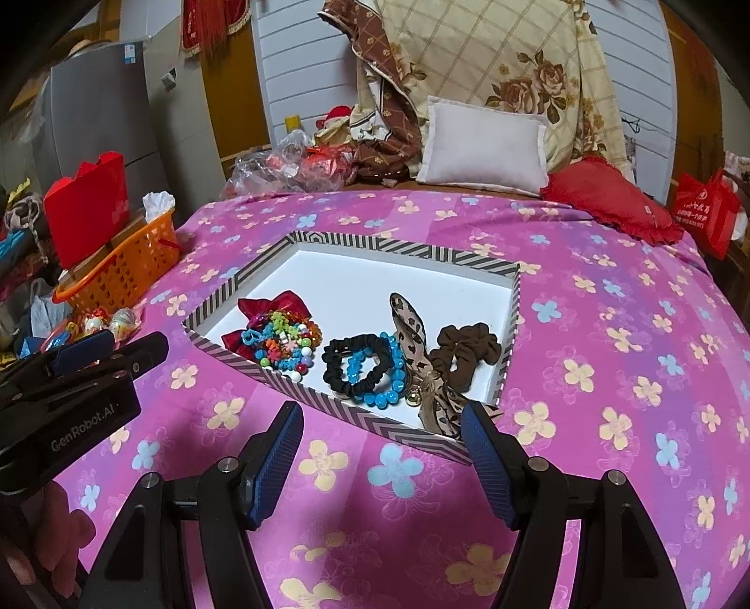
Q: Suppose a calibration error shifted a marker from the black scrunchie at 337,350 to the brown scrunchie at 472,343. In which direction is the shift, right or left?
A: right
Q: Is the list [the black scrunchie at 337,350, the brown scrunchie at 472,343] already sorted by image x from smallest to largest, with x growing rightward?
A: yes
